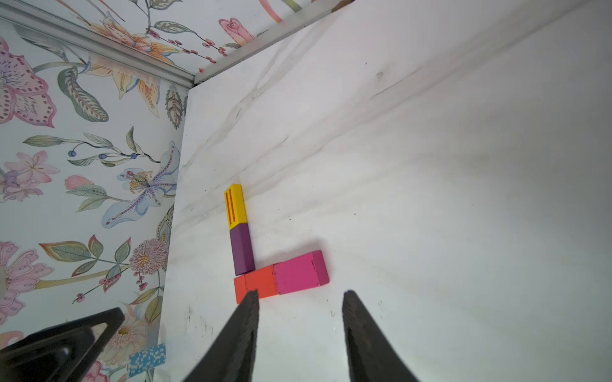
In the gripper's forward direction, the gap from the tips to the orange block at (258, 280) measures one hundred twelve millimetres.
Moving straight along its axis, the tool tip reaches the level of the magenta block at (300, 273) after eighty-five millimetres.
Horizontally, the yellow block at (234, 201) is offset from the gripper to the left.
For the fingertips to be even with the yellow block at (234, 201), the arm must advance one hundred ninety-seven millimetres.
